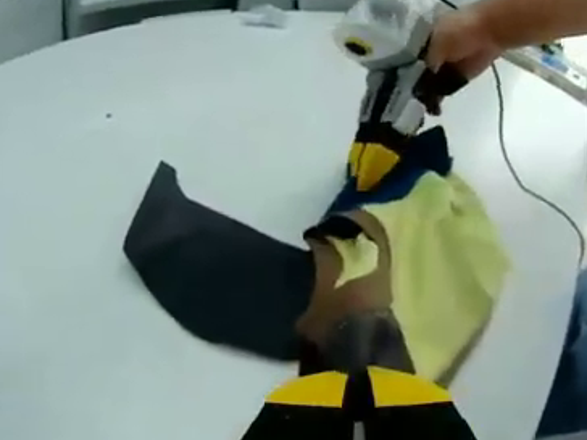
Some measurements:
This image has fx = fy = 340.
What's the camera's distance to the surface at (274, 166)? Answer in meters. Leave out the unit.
0.382
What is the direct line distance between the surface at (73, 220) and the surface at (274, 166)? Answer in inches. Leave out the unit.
8.9
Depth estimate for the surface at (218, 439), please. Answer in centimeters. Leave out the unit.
17.5
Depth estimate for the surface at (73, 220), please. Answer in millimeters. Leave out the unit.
283
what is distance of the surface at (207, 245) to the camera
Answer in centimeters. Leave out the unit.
28.1
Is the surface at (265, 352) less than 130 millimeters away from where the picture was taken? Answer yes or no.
no
